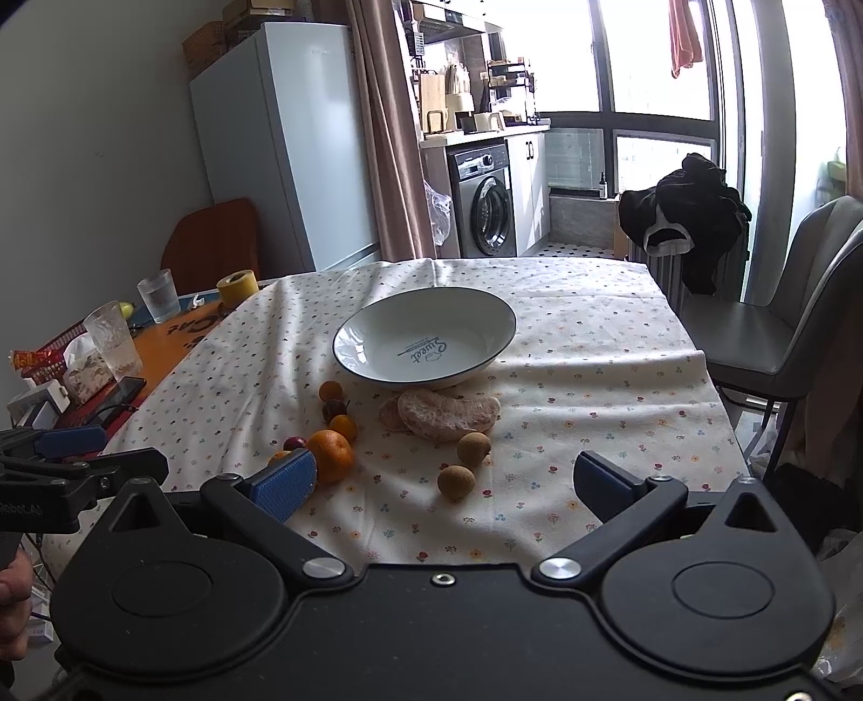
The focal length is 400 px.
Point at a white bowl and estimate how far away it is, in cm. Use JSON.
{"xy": [430, 337], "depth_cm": 48.4}
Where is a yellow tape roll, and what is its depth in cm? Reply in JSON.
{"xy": [235, 288], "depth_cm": 67.9}
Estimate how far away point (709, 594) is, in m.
0.042
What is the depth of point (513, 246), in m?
2.332
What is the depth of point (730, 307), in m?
1.033
